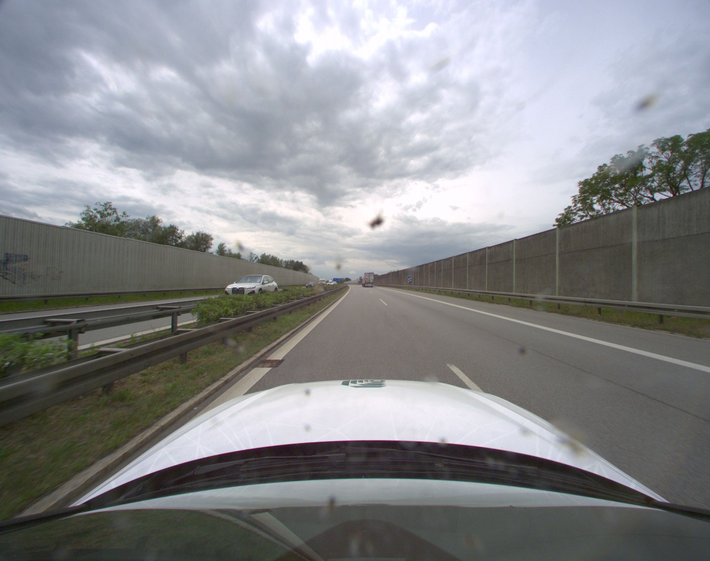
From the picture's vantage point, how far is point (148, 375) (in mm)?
3754

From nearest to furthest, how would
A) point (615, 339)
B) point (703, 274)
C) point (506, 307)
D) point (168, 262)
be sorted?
point (615, 339) < point (703, 274) < point (506, 307) < point (168, 262)

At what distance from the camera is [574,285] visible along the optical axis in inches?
518

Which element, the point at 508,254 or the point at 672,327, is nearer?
the point at 672,327

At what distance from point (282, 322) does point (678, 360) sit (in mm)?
9196

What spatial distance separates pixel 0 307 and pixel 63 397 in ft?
53.2

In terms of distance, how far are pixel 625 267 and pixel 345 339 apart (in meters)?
11.8

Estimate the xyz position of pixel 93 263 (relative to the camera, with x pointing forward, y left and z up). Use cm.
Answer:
(1729, 1733, 97)

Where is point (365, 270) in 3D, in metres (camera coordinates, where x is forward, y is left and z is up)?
(72.90, -1.47, 2.39)

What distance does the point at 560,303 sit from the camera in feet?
39.1

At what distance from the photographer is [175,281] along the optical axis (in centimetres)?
2489

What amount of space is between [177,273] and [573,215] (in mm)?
43238

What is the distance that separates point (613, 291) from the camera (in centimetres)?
1116

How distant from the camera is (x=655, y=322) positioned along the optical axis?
7.97 m

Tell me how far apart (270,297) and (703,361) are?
10886 millimetres

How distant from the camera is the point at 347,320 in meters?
10.4

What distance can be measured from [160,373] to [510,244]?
2057cm

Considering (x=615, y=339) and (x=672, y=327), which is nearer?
(x=615, y=339)

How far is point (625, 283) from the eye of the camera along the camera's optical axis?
1064 centimetres

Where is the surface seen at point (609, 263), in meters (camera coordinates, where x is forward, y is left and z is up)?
(11.36, -10.66, 0.66)

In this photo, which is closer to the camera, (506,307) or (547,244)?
(506,307)

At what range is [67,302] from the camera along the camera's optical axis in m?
14.5

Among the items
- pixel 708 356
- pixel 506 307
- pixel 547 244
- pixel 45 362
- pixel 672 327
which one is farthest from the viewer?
pixel 547 244
